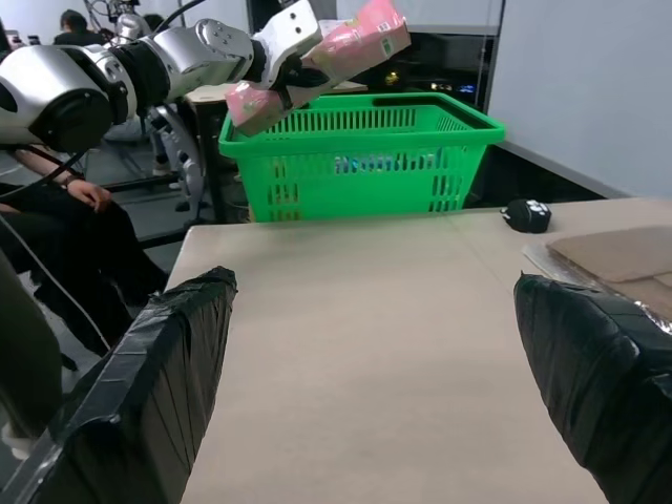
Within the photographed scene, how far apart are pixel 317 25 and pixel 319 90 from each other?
107mm

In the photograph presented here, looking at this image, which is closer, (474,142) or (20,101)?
(20,101)

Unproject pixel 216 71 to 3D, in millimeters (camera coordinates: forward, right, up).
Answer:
(413, -114, 181)

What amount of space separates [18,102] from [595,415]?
0.388m

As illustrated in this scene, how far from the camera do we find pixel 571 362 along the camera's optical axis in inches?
2.98

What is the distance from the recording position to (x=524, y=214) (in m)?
0.557

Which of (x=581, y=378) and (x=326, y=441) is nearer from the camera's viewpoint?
(x=581, y=378)

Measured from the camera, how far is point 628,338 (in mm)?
64

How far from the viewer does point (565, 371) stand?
7.7cm

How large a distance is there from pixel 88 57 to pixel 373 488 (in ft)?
1.292

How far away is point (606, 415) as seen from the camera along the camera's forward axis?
66 millimetres

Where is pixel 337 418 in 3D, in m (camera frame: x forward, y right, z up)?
(0.314, 0.005, -0.127)

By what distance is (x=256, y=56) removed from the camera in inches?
17.83

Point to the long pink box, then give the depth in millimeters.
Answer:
[357,36], 510 millimeters

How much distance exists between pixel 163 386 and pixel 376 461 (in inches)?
10.14

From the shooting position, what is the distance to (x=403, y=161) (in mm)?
585

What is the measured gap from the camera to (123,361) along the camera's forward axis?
0.203ft

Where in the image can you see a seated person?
(63,210)

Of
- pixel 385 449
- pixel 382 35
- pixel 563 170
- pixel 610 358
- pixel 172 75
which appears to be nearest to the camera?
pixel 610 358
